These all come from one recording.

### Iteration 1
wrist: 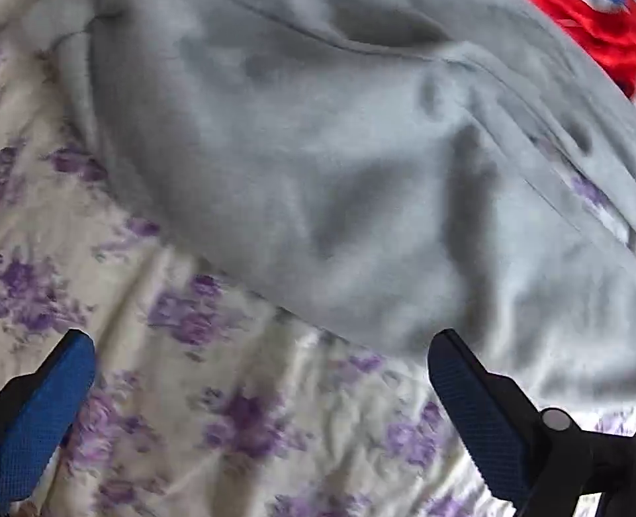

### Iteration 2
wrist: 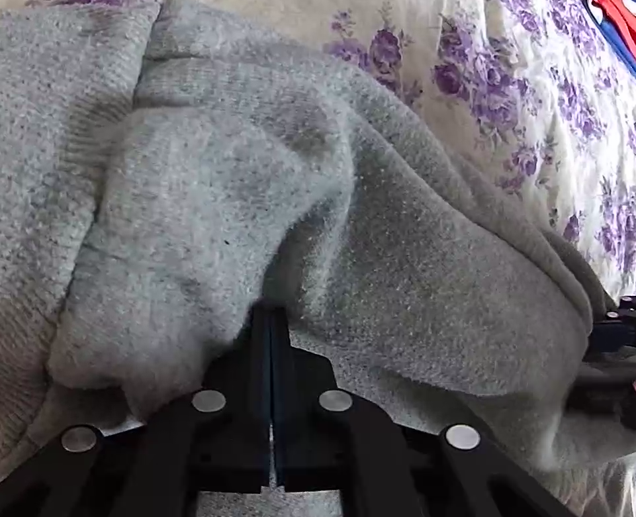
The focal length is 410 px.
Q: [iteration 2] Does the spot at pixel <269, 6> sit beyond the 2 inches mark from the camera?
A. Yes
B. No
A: A. Yes
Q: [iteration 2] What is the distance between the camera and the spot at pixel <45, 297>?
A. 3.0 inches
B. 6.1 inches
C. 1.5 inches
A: A. 3.0 inches
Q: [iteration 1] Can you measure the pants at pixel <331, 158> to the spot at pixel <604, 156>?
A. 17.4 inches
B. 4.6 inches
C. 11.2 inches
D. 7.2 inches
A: C. 11.2 inches
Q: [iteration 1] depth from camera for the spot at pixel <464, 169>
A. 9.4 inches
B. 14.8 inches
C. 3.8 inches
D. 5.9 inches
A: A. 9.4 inches
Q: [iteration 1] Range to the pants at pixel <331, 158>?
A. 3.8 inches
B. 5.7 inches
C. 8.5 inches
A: C. 8.5 inches
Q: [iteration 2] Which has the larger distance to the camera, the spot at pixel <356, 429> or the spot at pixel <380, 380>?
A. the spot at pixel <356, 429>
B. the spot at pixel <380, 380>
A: B. the spot at pixel <380, 380>
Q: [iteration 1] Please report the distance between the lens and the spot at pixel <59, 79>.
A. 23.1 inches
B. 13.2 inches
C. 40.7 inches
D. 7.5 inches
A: D. 7.5 inches
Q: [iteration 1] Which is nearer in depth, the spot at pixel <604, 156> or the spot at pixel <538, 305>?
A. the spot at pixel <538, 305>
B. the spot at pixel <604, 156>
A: A. the spot at pixel <538, 305>
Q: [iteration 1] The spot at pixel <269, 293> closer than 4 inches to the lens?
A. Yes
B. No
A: B. No
